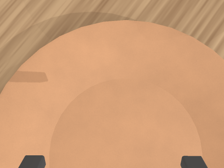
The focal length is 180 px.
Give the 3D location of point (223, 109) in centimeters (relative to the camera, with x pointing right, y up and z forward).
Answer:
(9.8, -2.3, 16.1)

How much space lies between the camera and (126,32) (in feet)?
0.546

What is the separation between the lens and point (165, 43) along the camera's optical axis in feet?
0.546

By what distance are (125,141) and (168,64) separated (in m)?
0.081

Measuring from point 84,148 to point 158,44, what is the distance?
0.115m

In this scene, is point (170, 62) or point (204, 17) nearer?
point (170, 62)

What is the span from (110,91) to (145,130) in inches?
1.88

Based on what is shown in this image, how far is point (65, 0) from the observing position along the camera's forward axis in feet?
0.624

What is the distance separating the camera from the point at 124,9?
18.9 cm

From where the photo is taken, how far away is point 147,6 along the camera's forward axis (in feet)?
0.624

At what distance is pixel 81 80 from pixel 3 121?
73 millimetres

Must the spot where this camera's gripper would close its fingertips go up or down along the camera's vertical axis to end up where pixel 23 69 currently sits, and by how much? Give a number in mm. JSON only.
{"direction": "up", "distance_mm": 53}

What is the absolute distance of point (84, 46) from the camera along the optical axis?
0.545 ft

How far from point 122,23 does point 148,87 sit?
63 millimetres

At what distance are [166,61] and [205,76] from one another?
0.119 feet

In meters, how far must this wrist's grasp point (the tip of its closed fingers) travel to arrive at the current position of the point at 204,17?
0.172

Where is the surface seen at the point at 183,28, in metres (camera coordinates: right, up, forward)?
(0.073, 0.056, 0.187)

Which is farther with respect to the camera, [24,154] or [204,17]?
[204,17]

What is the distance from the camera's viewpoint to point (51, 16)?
0.187 meters

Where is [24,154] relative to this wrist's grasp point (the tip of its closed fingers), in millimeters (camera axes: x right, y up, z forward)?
(-75, -20, 60)

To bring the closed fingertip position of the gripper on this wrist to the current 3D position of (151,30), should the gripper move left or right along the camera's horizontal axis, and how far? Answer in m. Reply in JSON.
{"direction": "right", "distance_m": 0.035}

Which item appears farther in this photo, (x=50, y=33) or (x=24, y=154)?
(x=50, y=33)

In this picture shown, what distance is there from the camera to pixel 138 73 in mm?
173

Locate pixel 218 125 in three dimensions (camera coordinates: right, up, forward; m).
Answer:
(0.095, -0.037, 0.162)

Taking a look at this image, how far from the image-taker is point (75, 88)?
6.69 inches
